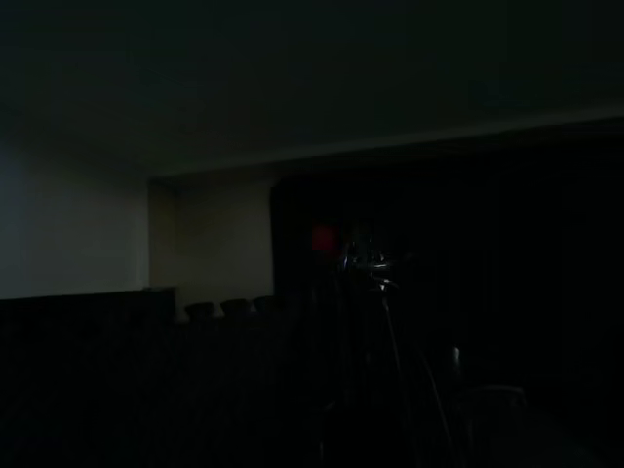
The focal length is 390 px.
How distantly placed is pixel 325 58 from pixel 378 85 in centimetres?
8.0

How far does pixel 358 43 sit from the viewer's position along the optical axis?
31.9 cm

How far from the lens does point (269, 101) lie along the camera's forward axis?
0.424 m

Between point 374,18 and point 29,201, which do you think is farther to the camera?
point 29,201

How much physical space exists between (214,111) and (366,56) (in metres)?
0.188

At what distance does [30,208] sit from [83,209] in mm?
78

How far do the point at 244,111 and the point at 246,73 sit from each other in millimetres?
90

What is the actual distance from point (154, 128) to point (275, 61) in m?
0.216

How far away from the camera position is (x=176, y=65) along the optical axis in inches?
13.28

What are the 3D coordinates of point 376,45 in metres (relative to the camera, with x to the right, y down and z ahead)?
(0.052, -0.158, 0.324)

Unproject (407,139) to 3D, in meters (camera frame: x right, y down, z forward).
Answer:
(0.134, -0.136, 0.562)

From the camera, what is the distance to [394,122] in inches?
19.78

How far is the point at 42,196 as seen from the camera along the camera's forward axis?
0.440 m

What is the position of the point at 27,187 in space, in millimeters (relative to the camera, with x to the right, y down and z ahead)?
(-314, -51, 421)

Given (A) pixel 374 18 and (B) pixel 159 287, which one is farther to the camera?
(B) pixel 159 287

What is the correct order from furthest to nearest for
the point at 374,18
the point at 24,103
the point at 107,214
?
the point at 107,214
the point at 24,103
the point at 374,18

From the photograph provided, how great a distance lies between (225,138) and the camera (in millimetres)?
537

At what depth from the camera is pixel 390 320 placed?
72mm

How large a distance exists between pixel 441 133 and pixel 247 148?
28.2 cm

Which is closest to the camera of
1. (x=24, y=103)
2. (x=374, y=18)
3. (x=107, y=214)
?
(x=374, y=18)

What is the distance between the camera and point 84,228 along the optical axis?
0.500 meters

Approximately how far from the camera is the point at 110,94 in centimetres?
38.4
